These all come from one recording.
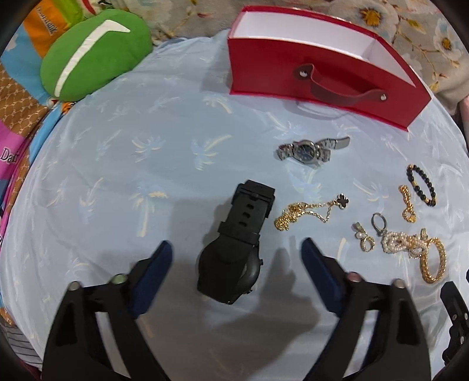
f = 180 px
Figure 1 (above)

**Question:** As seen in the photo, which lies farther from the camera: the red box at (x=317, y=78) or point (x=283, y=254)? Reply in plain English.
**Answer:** The red box at (x=317, y=78) is further away.

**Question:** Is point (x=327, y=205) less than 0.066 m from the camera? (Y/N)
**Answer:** N

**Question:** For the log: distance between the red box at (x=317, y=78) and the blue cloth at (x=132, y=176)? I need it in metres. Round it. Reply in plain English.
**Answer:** About 0.25 m.

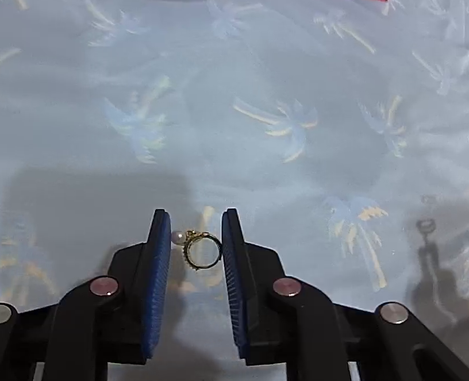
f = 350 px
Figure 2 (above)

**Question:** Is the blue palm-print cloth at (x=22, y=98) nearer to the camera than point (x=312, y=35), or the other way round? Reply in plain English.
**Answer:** Going with the blue palm-print cloth at (x=22, y=98).

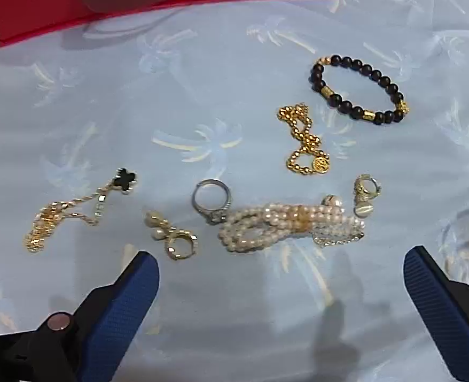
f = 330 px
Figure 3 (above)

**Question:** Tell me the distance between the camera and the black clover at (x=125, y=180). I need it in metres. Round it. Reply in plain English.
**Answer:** Roughly 0.17 m.

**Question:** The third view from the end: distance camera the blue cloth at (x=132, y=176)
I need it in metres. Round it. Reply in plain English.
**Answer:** Roughly 0.18 m from the viewpoint.

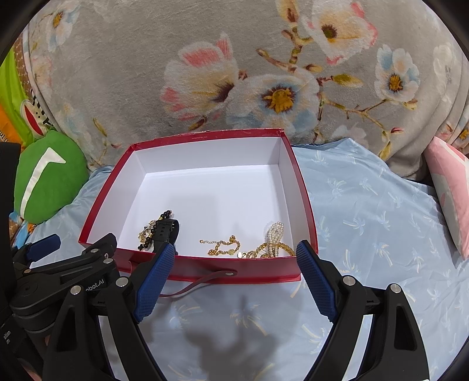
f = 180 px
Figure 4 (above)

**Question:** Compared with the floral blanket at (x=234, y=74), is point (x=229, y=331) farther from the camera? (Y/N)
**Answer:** N

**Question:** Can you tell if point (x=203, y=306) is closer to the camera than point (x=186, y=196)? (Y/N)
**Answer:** Y

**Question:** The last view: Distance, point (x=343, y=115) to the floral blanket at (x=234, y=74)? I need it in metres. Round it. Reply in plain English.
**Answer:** 0.27 m

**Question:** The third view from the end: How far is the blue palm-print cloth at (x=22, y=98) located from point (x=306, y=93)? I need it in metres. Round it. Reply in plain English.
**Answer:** About 0.17 m, straight-line.

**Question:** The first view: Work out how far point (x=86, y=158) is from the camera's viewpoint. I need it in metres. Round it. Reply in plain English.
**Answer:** The camera is 0.20 m from point (x=86, y=158).

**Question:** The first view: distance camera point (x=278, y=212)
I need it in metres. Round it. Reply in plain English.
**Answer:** I'd say 0.15 m.

